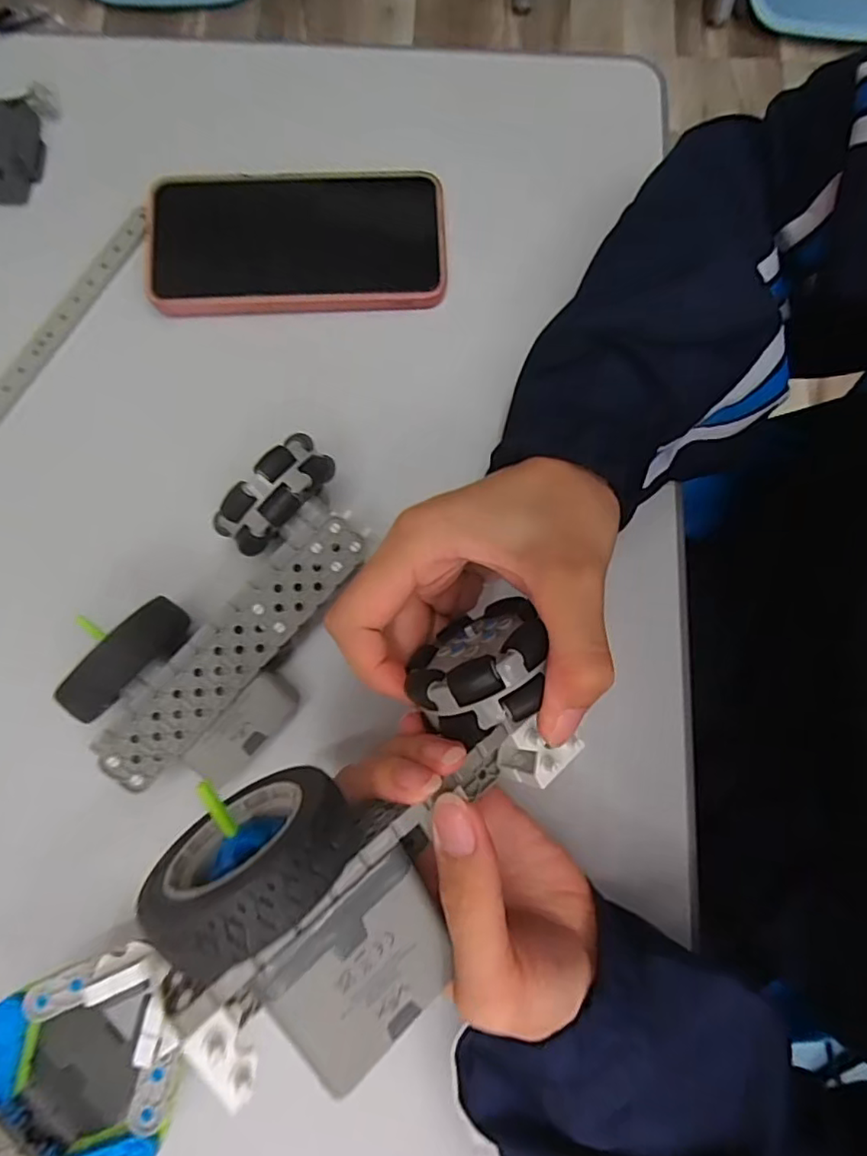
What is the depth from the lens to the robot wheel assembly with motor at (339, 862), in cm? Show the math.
Edges: (180, 1049), (578, 739)
Real size across the line of sight ≈ 15.2 cm
Size in pixels = sqrt((578 - 180)^2 + (1049 - 739)^2) = 504 px
Focal length ≈ 600 px
Distance from the camera = focal length * real size / size in pixels = 600 * 15.2 / 504 = 18.1 cm
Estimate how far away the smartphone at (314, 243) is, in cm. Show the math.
Edges: (148, 249), (445, 239)
Real size across the line of sight ≈ 16.8 cm
Size in pixels = sqrt((445 - 148)^2 + (249 - 239)^2) = 297 px
Distance from the camera = focal length * real size / size in pixels = 600 * 16.8 / 297 = 33.9 cm
